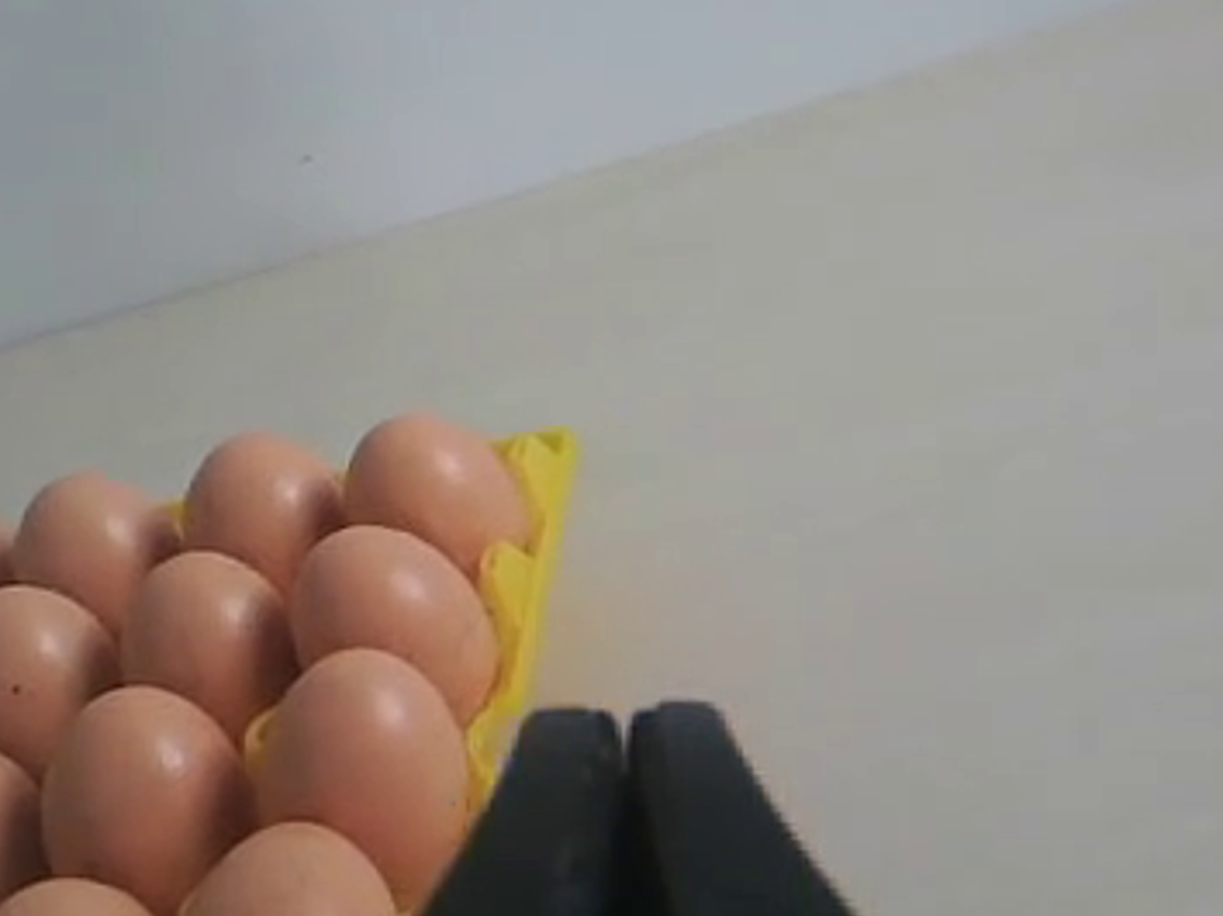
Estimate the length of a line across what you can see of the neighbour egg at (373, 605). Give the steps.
Real span ≈ 4.6 cm
Edges: (302, 577), (495, 653)
Span in the image = √((495 - 302)² + (653 - 577)²) = 207 px
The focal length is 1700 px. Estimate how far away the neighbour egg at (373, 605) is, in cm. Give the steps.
Distance from the camera = focal length · real span / span in the image = 1700 · 4.6 / 207 = 37.8 cm
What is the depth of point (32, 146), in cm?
68.8
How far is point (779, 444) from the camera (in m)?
0.495
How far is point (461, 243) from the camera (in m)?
0.683
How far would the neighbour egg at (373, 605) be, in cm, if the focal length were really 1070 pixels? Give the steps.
Distance from the camera = focal length · real span / span in the image = 1070 · 4.6 / 207 = 23.8 cm
